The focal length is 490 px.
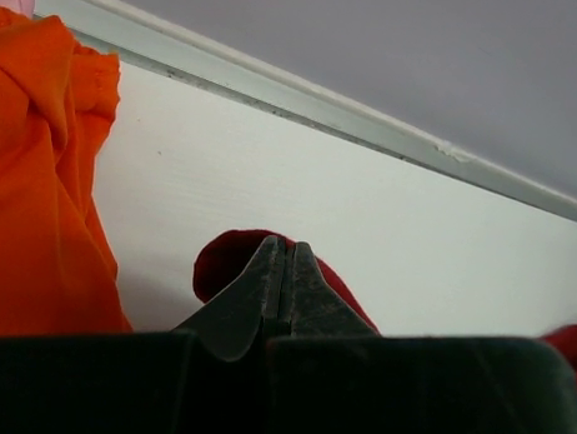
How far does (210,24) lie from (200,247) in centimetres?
14.5

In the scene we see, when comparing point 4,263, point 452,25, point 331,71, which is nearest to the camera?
point 4,263

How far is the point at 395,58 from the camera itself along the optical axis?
345 mm

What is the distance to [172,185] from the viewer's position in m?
0.29

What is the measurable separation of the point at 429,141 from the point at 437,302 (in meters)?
0.15

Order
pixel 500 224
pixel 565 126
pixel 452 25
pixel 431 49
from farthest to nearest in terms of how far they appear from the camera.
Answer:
pixel 500 224, pixel 565 126, pixel 431 49, pixel 452 25

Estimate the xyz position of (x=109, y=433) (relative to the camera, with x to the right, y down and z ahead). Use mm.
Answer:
(-11, 14, 32)

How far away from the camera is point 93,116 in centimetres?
24.9

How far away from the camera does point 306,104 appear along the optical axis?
376 millimetres

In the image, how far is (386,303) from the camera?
0.38 m

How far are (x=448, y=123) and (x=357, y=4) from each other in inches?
7.71

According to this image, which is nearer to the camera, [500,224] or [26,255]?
[26,255]

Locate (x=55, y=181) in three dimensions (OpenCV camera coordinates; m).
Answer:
(-0.088, -0.013, 0.187)

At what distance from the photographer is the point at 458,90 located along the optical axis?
1.267 ft

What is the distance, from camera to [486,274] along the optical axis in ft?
1.56

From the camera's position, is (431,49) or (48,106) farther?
(431,49)

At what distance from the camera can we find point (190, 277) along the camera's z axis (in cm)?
29.0

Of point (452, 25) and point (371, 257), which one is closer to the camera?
point (452, 25)

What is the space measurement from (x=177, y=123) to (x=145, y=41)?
0.180 feet

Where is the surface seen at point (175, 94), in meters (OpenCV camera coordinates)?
(-0.070, -0.076, 0.302)

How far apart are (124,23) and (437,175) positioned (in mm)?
299

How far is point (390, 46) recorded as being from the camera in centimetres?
33.1

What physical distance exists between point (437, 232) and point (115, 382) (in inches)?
17.03
